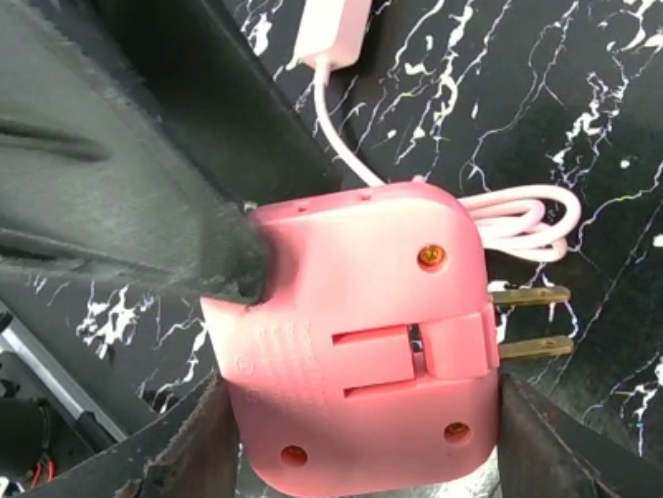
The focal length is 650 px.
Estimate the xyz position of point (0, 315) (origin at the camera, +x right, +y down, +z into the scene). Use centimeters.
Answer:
(-31.0, 6.3, 62.5)

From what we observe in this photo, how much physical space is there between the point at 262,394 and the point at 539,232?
8.81 inches

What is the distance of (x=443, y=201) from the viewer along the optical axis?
121 mm

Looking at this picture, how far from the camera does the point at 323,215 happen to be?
0.398ft

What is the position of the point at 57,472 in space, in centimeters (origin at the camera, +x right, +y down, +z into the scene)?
(-21.6, 17.6, 50.9)

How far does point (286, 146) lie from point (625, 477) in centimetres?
10.5

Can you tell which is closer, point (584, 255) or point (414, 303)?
point (414, 303)

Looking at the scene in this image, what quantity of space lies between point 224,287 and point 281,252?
0.013 m

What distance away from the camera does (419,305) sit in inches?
4.88

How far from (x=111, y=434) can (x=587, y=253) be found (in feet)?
1.248

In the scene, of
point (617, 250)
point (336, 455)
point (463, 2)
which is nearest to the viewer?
point (336, 455)

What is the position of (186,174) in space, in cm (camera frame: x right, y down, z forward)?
(-2.5, -1.3, 11.5)

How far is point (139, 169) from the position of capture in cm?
11.4

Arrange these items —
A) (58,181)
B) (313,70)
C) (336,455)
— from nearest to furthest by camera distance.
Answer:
(58,181) → (336,455) → (313,70)

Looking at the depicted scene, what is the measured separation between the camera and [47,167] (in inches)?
4.57

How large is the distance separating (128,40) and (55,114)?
0.164 ft

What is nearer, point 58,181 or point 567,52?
point 58,181

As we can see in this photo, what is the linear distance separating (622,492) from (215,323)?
0.264 feet

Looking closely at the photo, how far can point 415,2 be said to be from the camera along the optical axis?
0.465m

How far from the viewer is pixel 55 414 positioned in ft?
1.743

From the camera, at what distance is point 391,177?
429mm

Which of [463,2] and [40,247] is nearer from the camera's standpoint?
[40,247]

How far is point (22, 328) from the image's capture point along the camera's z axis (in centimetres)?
61.5
